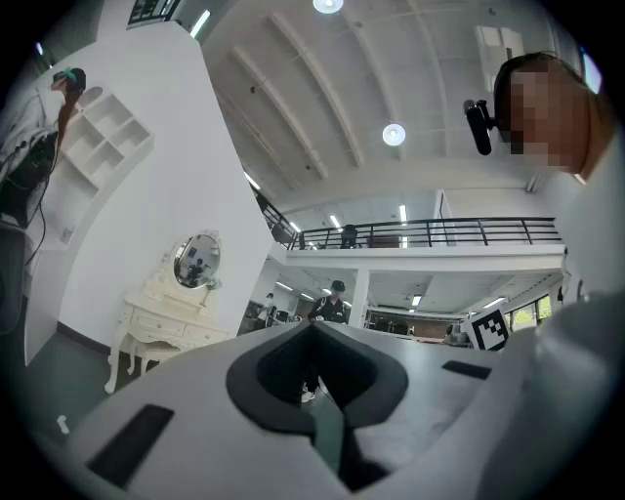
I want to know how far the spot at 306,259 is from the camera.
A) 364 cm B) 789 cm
A
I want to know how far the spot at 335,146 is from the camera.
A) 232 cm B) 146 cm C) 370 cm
C
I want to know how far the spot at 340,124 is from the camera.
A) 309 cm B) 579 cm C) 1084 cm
A
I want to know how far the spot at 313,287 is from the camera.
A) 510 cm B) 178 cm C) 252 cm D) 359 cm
A
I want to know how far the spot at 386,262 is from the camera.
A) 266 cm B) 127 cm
A
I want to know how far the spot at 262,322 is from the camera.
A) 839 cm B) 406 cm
B
